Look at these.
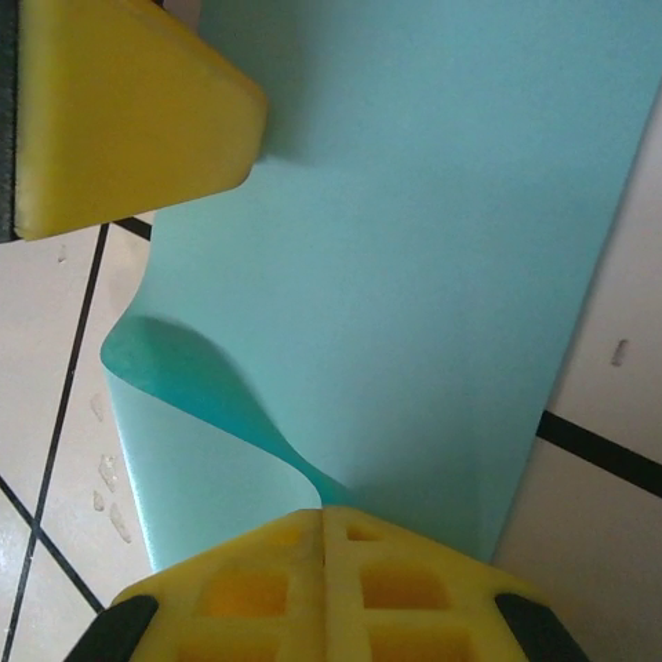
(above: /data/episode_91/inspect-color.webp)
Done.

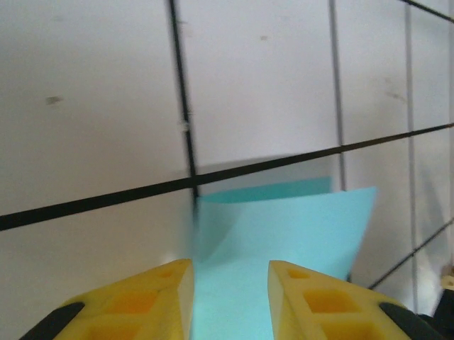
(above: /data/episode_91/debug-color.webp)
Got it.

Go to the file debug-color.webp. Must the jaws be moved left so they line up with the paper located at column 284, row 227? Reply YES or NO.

NO.

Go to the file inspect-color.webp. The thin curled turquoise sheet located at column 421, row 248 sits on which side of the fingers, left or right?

Right.

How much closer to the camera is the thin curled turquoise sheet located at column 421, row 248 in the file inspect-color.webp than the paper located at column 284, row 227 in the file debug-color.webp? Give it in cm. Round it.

5 centimetres.

